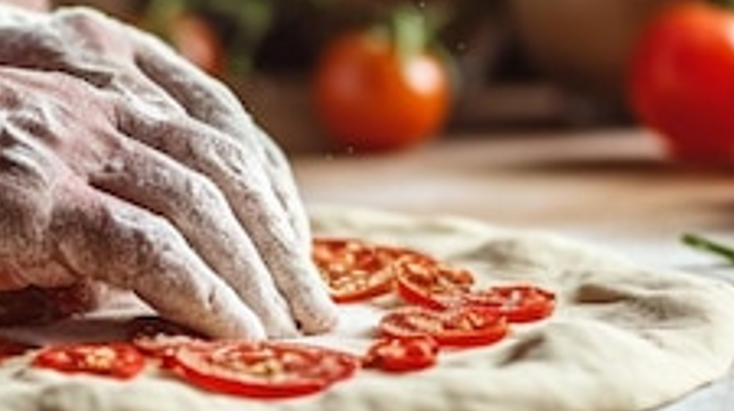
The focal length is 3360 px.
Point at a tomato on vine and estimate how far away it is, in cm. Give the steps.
Pixel: (693, 79)
Edges: (689, 1), (699, 161)
Size in the image = sqrt((699 - 689)^2 + (161 - 1)^2) = 160 px
Real size: about 6.5 cm
Distance = focal length * real size / size in the image = 3360 * 6.5 / 160 = 136.5 cm
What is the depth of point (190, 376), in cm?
97.2
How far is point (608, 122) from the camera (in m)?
1.505
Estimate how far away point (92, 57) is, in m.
1.072
